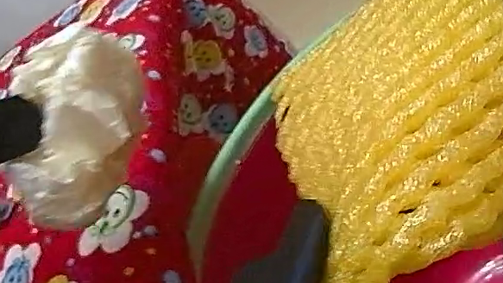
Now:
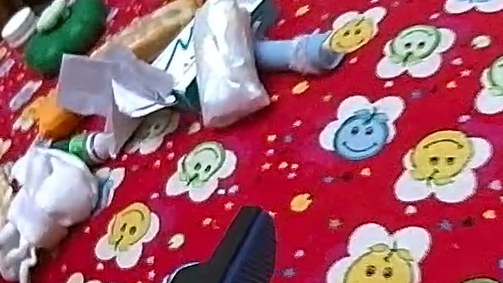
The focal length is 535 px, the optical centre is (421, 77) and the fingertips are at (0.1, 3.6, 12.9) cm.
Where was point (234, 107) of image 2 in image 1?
out of view
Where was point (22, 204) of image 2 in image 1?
out of view
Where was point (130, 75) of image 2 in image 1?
out of view
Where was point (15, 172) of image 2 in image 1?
out of view
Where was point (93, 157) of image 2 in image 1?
out of view
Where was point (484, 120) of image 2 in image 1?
[81, 263]
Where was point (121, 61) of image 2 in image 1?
out of view
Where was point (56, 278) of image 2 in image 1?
out of view
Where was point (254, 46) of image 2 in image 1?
out of view
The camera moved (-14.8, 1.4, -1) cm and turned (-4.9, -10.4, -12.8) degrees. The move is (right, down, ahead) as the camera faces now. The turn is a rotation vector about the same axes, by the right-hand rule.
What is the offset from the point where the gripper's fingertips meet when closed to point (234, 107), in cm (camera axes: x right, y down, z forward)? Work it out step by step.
In image 1: out of view, so can't triangulate
Depth by eye ≈ 25.2 cm
Right of the camera ≈ -9.2 cm
Down from the camera ≈ 1.5 cm
From the fingertips = (right, down, depth) - fingertips = (-9.2, 1.5, 25.2) - (0.1, 3.6, 12.9) = (-9.3, -2.1, 12.3) cm
Would the fingertips close on that exact spot? no
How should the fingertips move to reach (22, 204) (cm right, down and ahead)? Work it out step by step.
In image 1: out of view, so can't triangulate
Depth by eye ≈ 22.2 cm
Right of the camera ≈ -21.5 cm
Down from the camera ≈ 6.9 cm
From the fingertips = (right, down, depth) - fingertips = (-21.5, 6.9, 22.2) - (0.1, 3.6, 12.9) = (-21.6, 3.3, 9.3) cm
Would the fingertips close on that exact spot? no
